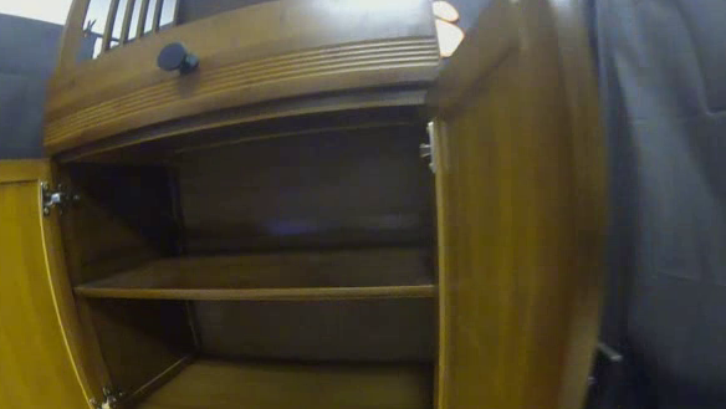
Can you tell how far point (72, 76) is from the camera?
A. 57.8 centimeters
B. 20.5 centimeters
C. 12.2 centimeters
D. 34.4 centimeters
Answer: C.
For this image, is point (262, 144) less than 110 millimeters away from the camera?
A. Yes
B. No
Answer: B.
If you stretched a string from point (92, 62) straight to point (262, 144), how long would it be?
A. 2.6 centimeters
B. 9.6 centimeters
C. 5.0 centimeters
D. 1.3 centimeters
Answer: B.
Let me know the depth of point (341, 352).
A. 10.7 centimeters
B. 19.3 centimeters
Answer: B.
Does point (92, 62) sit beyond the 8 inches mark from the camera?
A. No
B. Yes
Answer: A.
